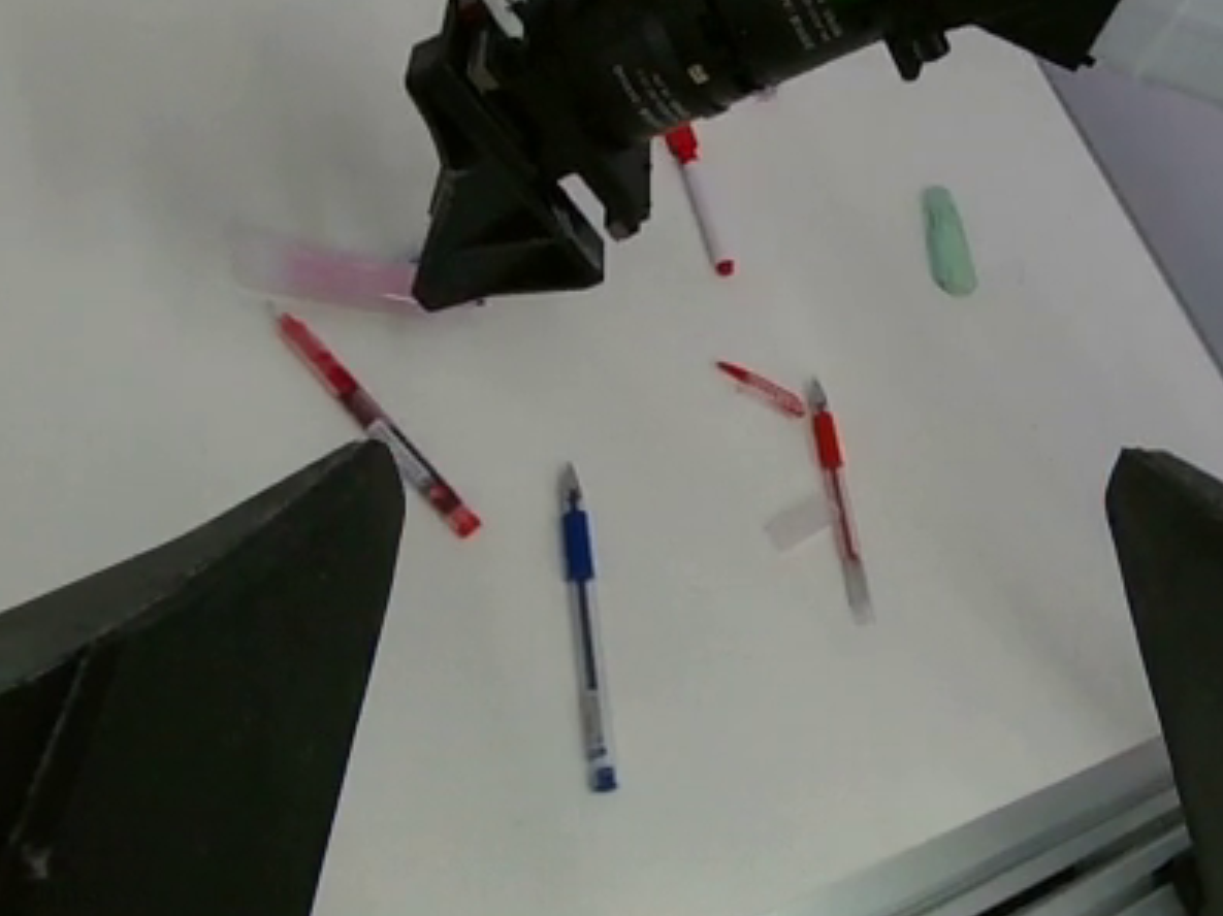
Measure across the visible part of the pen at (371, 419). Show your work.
Real size ≈ 11.9 cm
Endpoints: (276, 311), (473, 534)
Apparent size = √((473 − 276)² + (534 − 311)²) = 298 px
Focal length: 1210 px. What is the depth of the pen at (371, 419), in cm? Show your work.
Depth = focal length × real size ÷ apparent size = 1210 × 11.9 ÷ 298 = 48.3 cm
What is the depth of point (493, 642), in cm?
45.9
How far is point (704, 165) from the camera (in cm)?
68.9
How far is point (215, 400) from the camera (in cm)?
44.9
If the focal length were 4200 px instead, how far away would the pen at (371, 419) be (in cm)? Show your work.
Depth = focal length × real size ÷ apparent size = 4200 × 11.9 ÷ 298 = 167.7 cm
